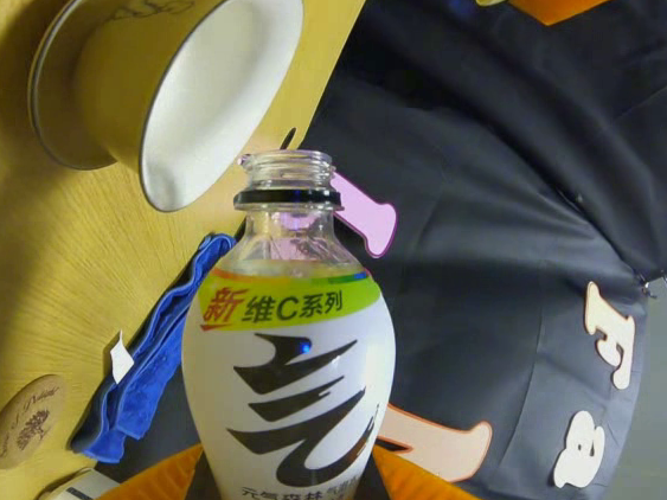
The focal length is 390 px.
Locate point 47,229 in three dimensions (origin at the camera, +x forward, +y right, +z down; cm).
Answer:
(14.5, -13.7, -1.5)

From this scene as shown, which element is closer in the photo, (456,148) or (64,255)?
(64,255)

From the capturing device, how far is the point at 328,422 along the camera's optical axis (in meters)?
0.09

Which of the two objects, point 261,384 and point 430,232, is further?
point 430,232

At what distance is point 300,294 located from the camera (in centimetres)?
8.8

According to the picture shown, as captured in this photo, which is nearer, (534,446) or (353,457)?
(353,457)

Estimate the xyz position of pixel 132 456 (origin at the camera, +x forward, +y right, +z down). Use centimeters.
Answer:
(48.2, -33.3, 39.4)

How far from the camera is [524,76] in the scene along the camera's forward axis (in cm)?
73.5

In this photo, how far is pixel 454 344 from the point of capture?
756 mm

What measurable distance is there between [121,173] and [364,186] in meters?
0.72

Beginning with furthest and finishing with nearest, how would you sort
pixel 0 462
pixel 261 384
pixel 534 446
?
pixel 534 446
pixel 0 462
pixel 261 384

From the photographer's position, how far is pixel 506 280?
896 mm

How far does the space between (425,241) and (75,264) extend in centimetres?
78.1

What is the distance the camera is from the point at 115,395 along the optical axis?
13.23 inches

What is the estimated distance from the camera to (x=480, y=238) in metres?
0.92

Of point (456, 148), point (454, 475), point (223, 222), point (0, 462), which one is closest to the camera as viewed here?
point (0, 462)

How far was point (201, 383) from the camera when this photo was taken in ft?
0.29

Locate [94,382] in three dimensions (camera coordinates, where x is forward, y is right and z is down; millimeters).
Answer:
(316, -249, 155)

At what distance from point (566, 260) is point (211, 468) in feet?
3.83

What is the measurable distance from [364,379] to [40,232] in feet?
0.53

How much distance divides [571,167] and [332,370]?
108.8 cm

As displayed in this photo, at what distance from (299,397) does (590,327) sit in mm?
1162

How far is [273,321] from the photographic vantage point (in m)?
0.08
